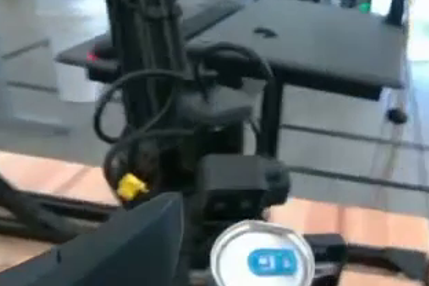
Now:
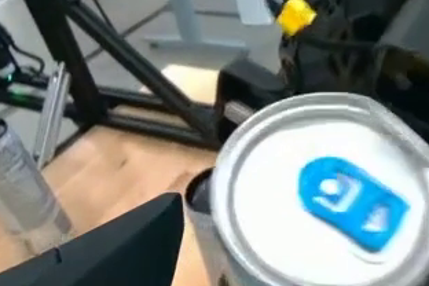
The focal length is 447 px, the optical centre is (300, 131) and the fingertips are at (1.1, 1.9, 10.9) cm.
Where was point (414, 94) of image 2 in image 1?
[227, 208]
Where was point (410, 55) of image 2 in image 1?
[221, 190]
